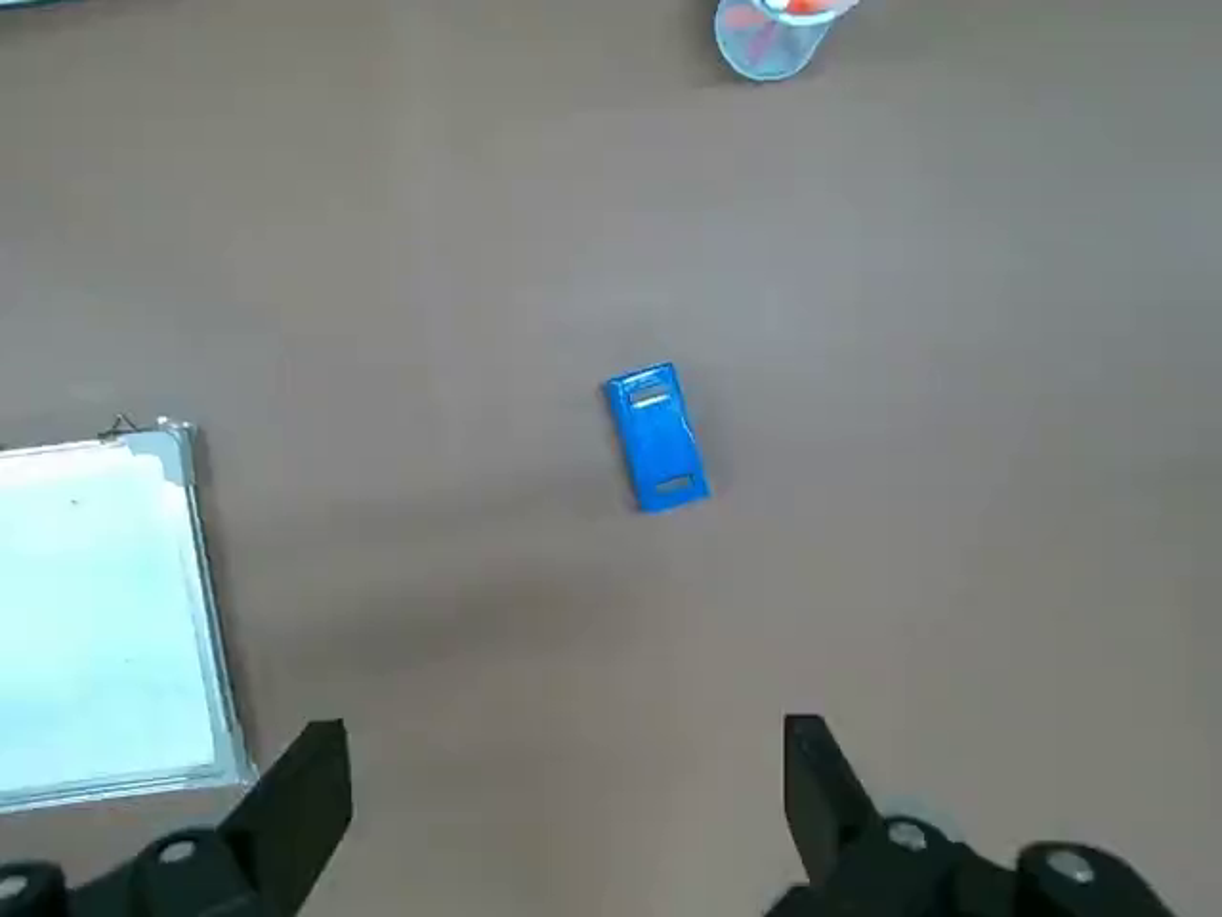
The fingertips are 443 millimetres off the work surface.
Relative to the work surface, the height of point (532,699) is 0 millimetres.
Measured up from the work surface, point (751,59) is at 20 millimetres.
